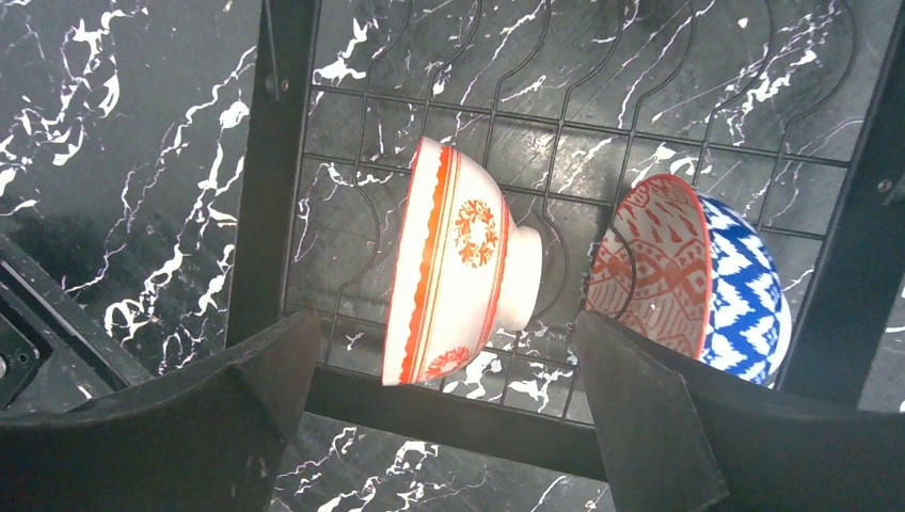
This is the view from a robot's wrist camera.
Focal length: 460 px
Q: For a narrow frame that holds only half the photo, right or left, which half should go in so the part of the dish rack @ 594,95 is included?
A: right
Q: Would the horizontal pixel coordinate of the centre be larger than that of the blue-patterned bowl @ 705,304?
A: no
